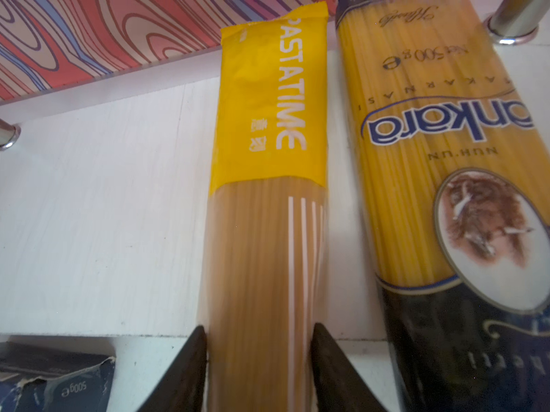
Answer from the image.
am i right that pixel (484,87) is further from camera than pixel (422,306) Yes
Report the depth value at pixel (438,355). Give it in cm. 9.3
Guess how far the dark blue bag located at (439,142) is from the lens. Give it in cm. 12.0
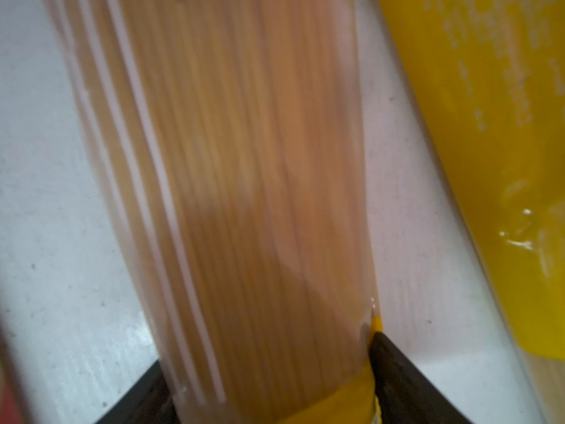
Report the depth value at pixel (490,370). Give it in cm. 10.8
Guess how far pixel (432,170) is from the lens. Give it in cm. 9.2
